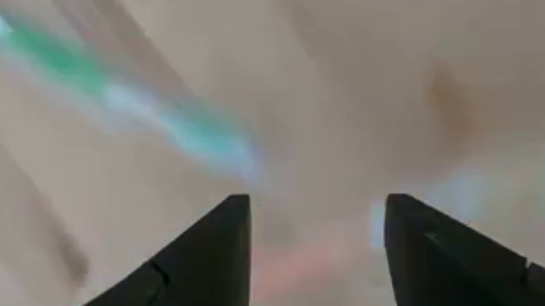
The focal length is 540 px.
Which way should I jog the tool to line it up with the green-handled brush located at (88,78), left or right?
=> Going by the photo, left.
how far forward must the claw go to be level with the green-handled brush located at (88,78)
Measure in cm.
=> Estimated 11.9 cm.
